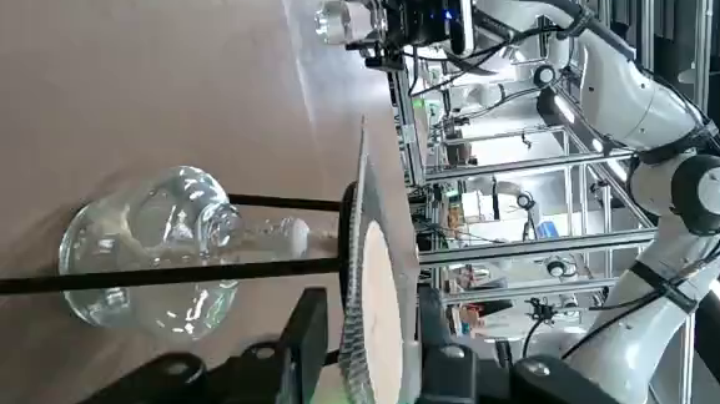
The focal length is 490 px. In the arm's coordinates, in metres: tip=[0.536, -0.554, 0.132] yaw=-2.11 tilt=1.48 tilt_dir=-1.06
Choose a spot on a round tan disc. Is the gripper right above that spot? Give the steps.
Round tan disc: at (383, 316)
Going straight down, the gripper lands at: (344, 315)
Gap right in the image ~ 0.050 m
Gap up in the image ~ 0.033 m
Image right, in the arm's axes = (cos(yaw), sin(yaw)) = (cos(-2.11), sin(-2.11)) = (-0.513, -0.858)
Image up, in the arm's axes = (-sin(yaw), cos(yaw)) = (0.858, -0.513)
Move = gap right * image right + gap up * image up = 0.050 * (-0.513, -0.858) + 0.033 * (0.858, -0.513) = (0.003, -0.060) m
Target = tip + move = (0.536, -0.554) + (0.003, -0.060) = (0.539, -0.614) m
Length of the move = sqrt(0.003**2 + (-0.060)**2) = 0.060 m
Lined up (within 0.02 m)? 0.060 >= 0.02, so no
